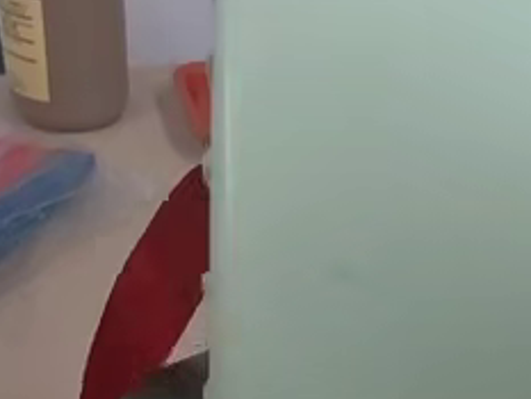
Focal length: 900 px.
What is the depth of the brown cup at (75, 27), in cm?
52.7
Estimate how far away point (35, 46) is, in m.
0.53
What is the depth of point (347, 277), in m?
0.06
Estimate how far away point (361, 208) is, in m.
0.06
